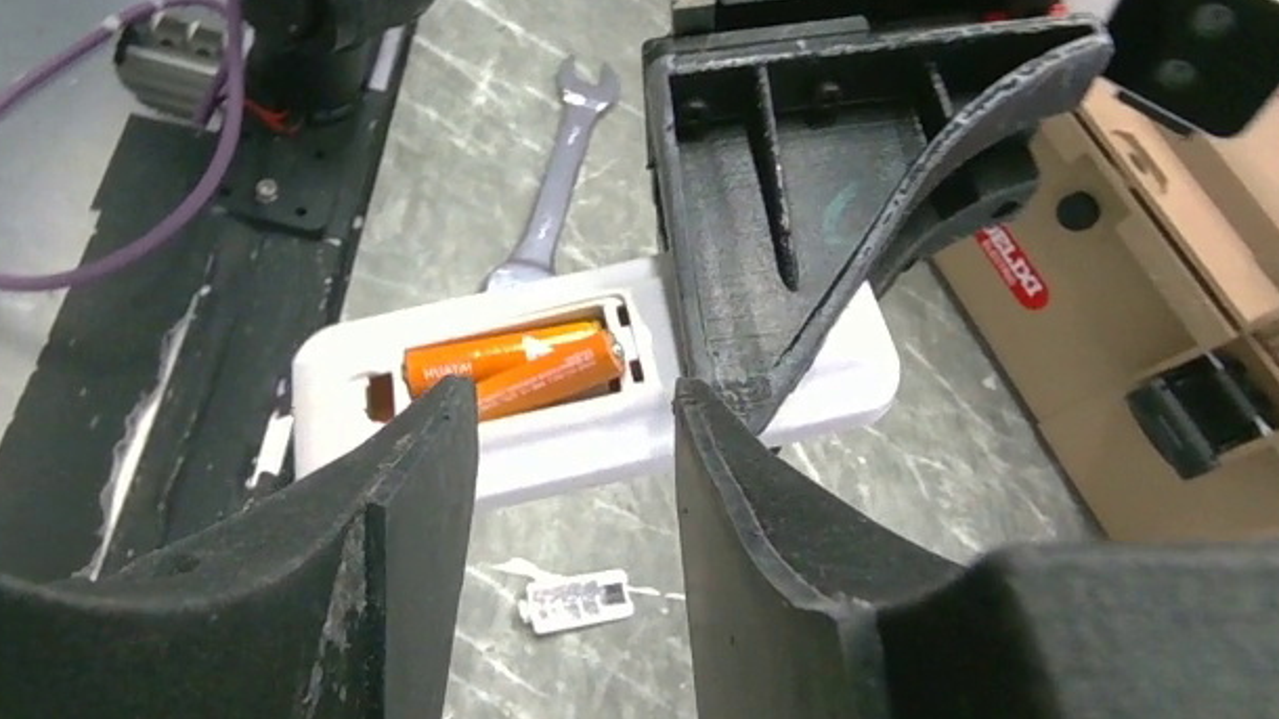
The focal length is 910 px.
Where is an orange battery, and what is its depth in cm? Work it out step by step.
Location: (462, 353)
Edge pixels: (405, 375), (601, 329)
Apparent span = √((601 − 405)² + (375 − 329)²) = 201 px
Physical span ≈ 4.3 cm
Distance = focal length × physical span / apparent span = 910 × 4.3 / 201 = 19.5 cm
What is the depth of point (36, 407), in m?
0.407
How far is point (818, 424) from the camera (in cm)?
19.2
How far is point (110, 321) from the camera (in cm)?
43.6
